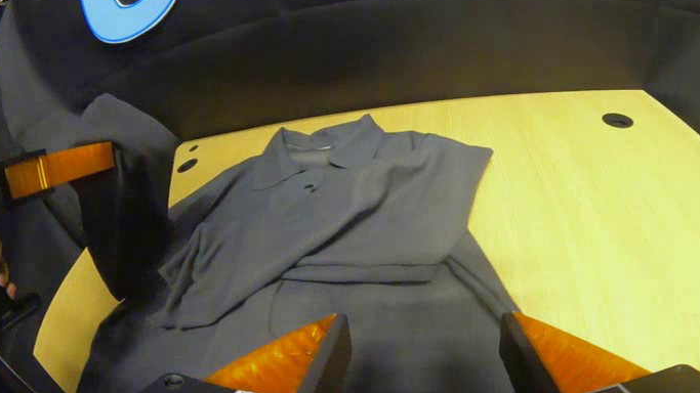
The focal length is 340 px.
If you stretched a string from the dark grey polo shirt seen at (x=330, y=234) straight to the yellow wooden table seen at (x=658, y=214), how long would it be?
13.4 in.
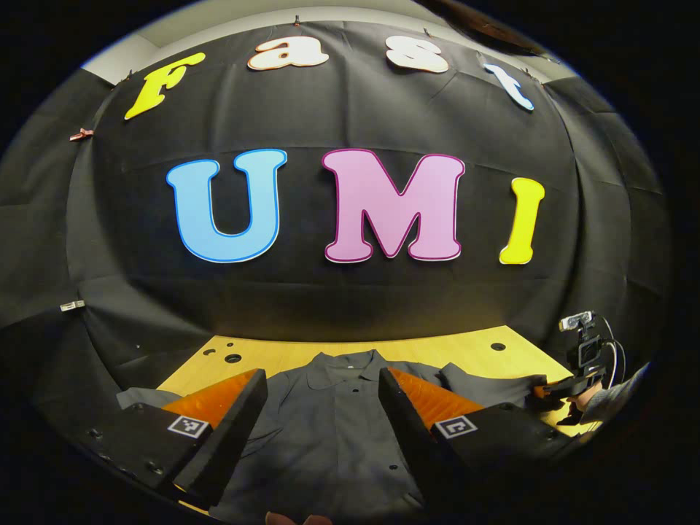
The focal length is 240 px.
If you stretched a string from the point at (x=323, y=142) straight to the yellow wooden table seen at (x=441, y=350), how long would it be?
29.2 in.
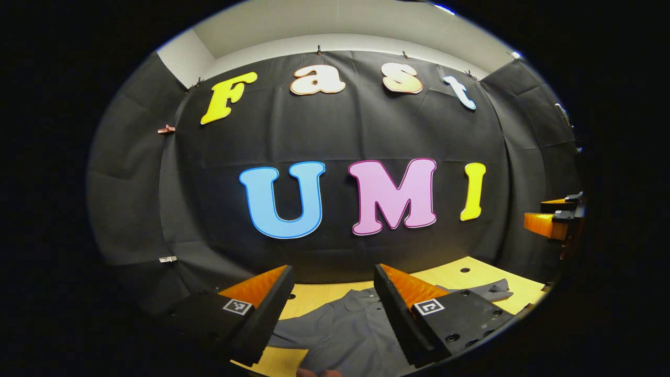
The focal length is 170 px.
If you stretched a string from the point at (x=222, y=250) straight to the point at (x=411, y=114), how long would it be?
43.0 in.
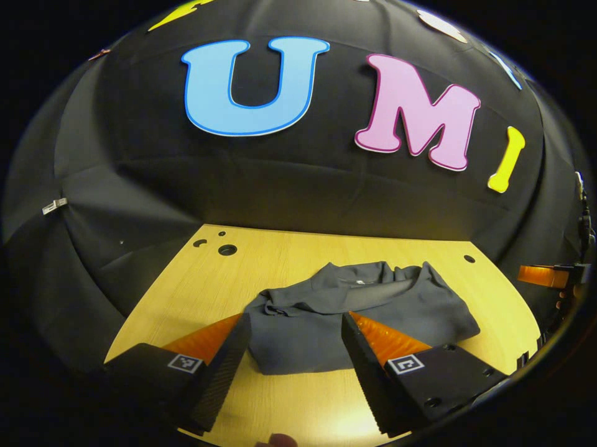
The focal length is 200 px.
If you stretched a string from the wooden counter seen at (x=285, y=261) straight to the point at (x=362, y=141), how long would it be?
14.5 in.
